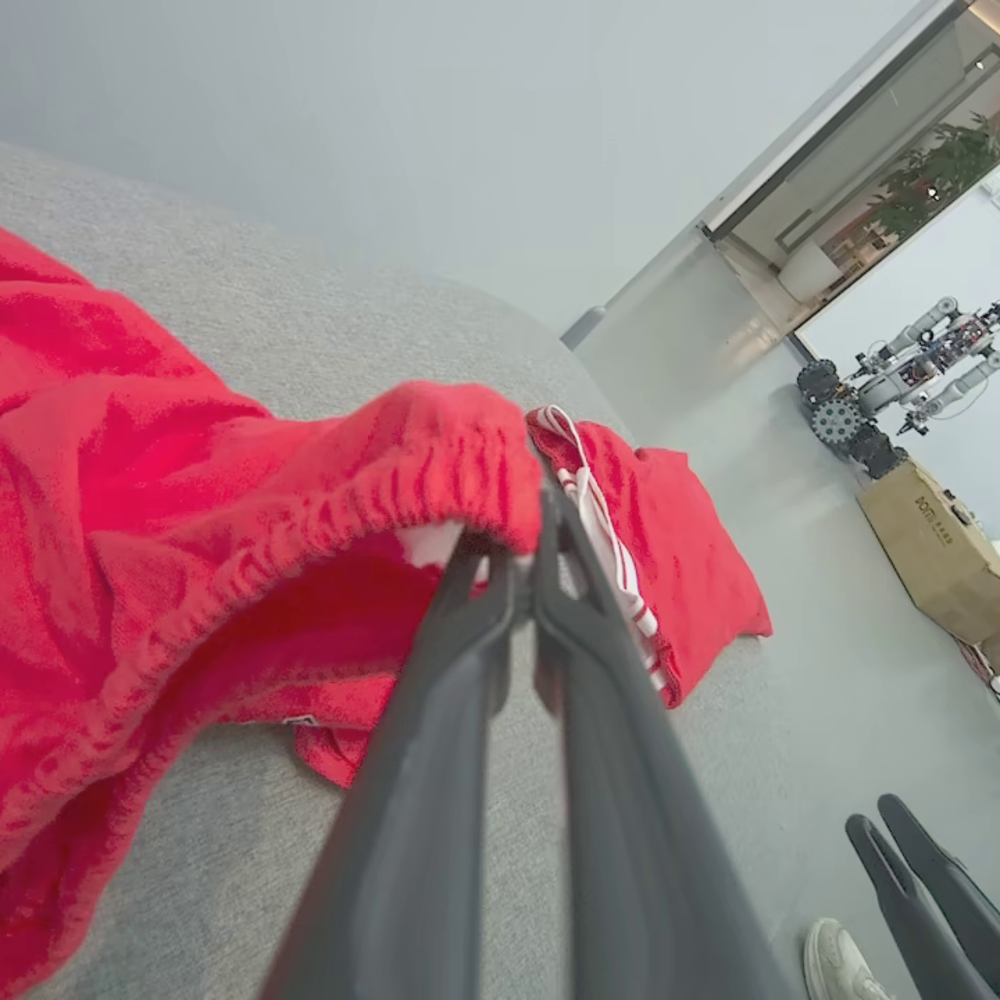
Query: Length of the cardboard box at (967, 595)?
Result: I'd say 2.2 feet.
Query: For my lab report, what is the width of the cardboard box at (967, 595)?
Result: Approximately 1.0 feet.
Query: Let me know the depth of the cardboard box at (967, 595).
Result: Approximately 7.3 feet.
